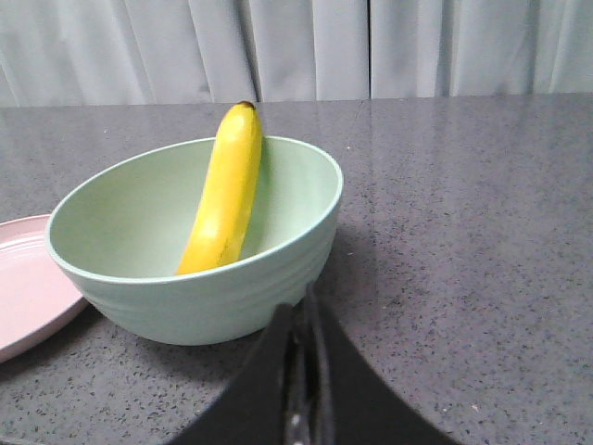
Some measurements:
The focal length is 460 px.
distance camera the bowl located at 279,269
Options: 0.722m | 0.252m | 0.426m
0.252m
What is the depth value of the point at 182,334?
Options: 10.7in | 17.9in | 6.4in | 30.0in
10.7in
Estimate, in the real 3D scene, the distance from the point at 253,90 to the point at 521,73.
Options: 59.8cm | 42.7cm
42.7cm
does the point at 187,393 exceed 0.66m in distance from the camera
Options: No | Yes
No
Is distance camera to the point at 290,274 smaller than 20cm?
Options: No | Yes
No
